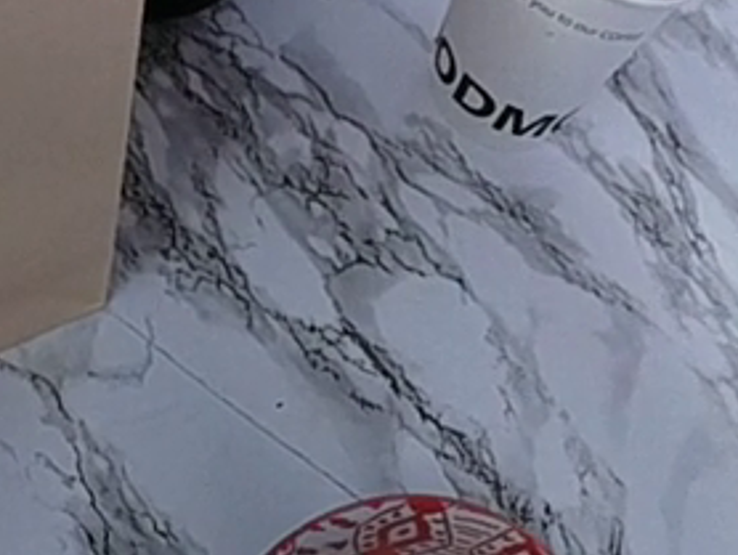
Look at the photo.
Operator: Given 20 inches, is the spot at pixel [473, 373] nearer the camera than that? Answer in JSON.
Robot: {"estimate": true}
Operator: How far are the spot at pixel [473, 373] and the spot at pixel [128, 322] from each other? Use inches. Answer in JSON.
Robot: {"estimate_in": 5.0}
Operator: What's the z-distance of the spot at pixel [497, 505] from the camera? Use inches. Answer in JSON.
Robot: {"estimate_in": 12.4}
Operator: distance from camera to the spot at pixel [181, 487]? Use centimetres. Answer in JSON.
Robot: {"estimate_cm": 28.4}
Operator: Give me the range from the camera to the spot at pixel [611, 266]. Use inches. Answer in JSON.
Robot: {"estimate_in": 14.9}
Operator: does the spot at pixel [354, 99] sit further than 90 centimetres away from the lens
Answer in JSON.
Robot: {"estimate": false}
